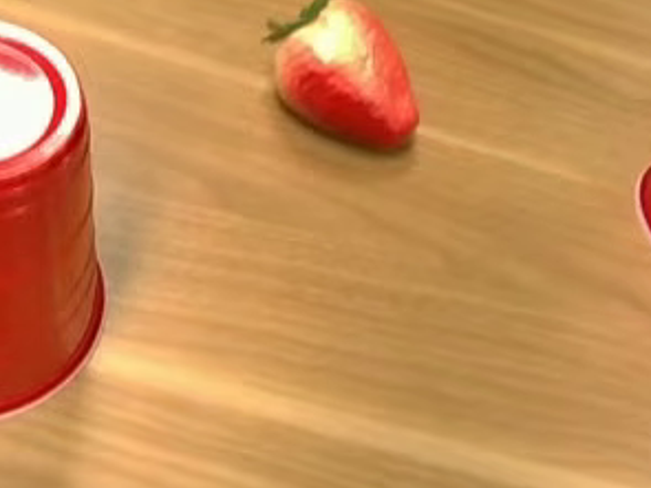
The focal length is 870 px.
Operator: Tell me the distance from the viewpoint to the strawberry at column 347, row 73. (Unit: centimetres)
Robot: Depth: 38.4 centimetres.
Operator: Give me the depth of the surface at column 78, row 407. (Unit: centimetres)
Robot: Approximately 30.7 centimetres.
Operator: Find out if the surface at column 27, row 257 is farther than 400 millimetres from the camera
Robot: No.
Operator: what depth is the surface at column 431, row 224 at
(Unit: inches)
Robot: I'd say 15.9 inches.
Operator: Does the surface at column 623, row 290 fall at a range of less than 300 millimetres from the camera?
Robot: No.
